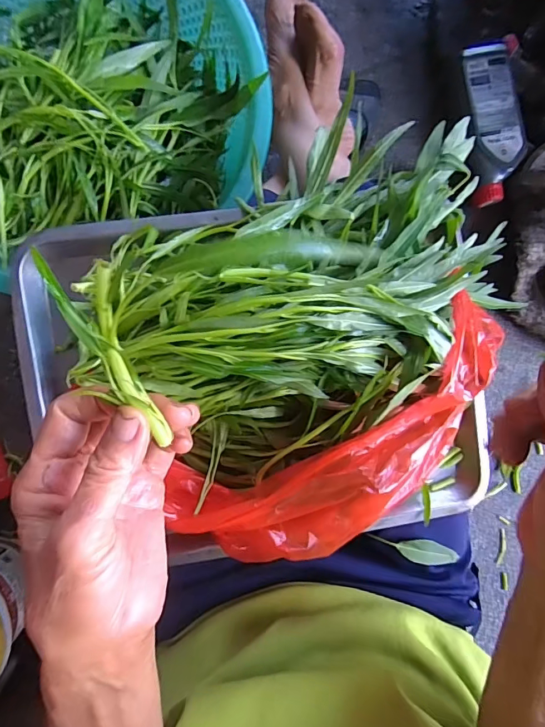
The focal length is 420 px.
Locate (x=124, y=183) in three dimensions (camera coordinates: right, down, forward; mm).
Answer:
(-135, -164, 386)

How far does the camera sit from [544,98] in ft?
2.117

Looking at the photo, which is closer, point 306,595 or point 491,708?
point 491,708

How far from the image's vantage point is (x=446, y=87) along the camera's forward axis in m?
0.676

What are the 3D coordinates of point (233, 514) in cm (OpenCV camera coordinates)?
(-2.8, 11.0, 30.6)

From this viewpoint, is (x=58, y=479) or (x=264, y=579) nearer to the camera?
(x=58, y=479)

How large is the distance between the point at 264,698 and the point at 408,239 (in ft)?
1.109

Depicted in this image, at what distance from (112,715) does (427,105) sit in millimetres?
849

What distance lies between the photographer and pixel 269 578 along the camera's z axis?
37.7 cm

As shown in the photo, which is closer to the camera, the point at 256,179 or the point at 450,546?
the point at 256,179

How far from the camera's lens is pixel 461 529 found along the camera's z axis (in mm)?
410

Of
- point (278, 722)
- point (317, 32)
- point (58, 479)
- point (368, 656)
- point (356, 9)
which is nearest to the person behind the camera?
point (58, 479)

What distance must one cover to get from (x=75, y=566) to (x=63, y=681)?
2.34 inches

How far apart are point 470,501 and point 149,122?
460 millimetres

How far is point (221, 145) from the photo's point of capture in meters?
0.464

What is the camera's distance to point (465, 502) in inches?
15.07

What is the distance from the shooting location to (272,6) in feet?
1.739

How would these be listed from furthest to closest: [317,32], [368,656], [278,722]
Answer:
[317,32] → [368,656] → [278,722]

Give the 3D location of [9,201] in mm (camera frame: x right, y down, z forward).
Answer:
(-238, -147, 382)

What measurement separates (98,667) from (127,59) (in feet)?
1.552

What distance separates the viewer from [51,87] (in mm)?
366

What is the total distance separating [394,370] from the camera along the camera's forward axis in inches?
12.36

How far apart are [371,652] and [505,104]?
736mm
